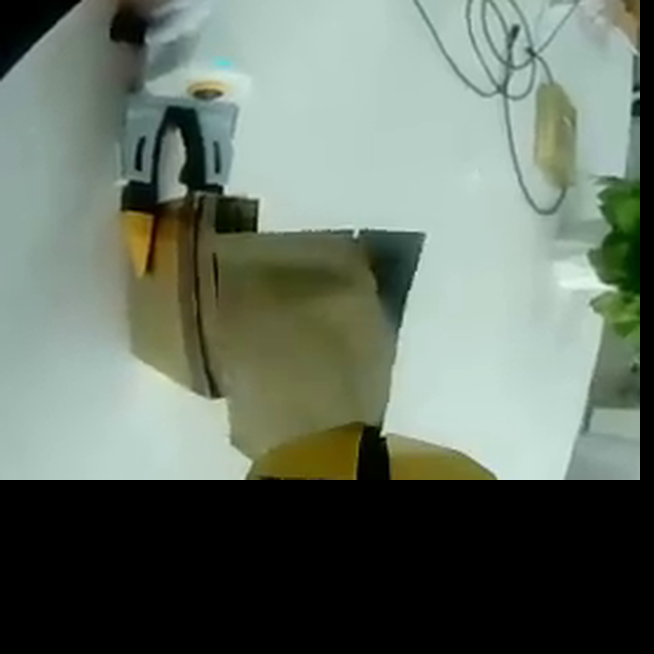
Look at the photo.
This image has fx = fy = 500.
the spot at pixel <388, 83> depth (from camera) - 62 centimetres
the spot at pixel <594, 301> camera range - 75 centimetres
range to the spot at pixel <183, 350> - 31 centimetres
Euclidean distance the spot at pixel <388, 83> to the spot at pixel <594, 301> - 51 centimetres
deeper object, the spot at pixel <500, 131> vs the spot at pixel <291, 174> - the spot at pixel <500, 131>
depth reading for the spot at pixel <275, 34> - 51 centimetres
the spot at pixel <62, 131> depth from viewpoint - 37 centimetres
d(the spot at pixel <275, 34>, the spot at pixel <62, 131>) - 26 centimetres
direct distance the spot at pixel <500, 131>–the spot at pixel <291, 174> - 45 centimetres
